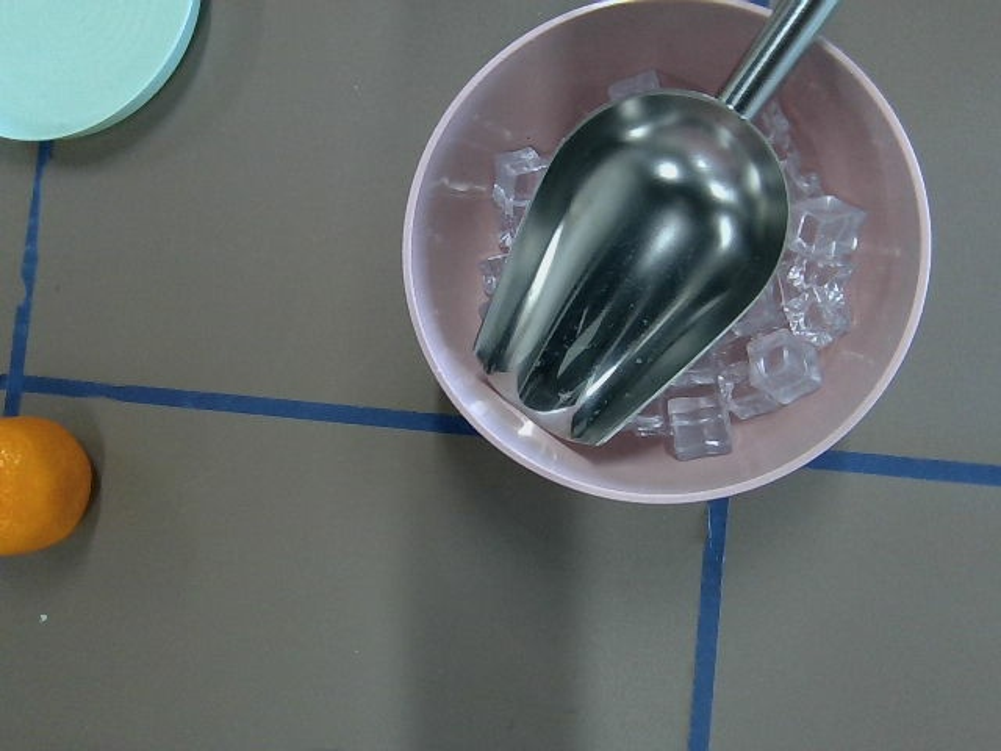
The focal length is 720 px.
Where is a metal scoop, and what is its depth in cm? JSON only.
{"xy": [651, 235], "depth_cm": 29.2}
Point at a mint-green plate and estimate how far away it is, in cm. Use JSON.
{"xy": [82, 61], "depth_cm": 43.1}
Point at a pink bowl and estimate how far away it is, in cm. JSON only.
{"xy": [537, 89], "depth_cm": 32.4}
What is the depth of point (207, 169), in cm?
41.9
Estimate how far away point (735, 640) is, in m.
0.363
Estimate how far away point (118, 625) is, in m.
0.410
